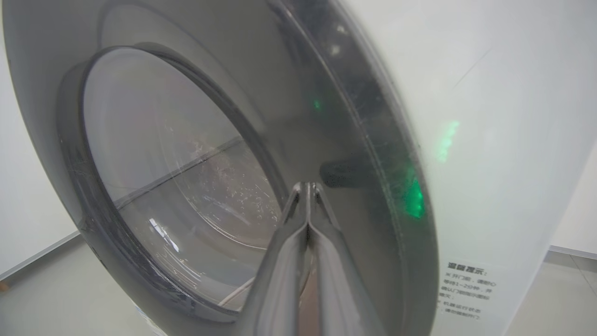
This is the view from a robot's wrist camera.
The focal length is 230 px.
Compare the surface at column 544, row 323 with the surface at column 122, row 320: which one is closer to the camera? surface at column 544, row 323
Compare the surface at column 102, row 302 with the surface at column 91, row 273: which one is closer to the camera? surface at column 102, row 302
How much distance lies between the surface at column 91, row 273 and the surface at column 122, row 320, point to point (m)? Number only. 0.283
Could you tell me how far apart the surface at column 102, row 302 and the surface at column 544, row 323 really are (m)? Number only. 1.109
